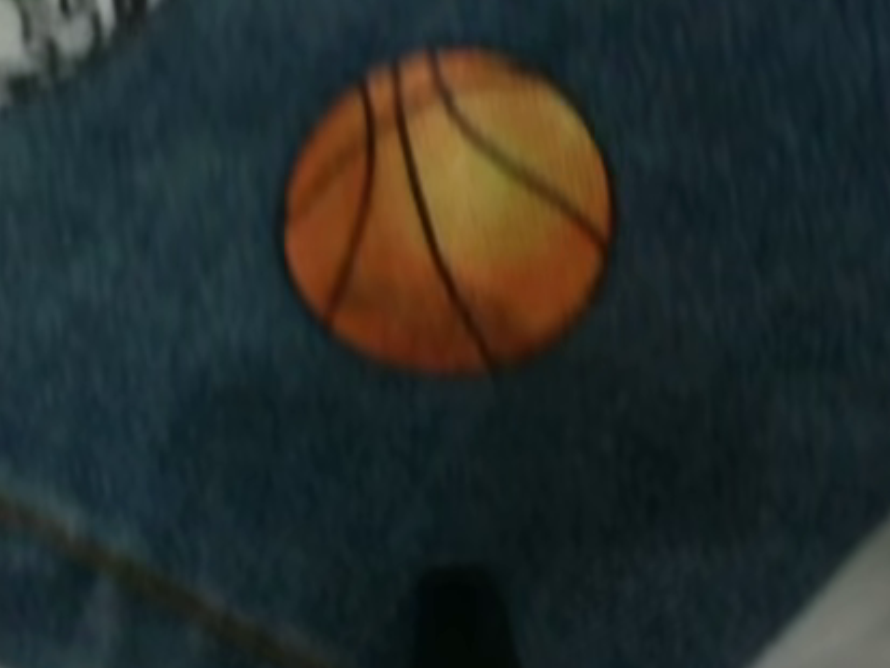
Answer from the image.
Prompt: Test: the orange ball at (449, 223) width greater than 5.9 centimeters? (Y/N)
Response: N.

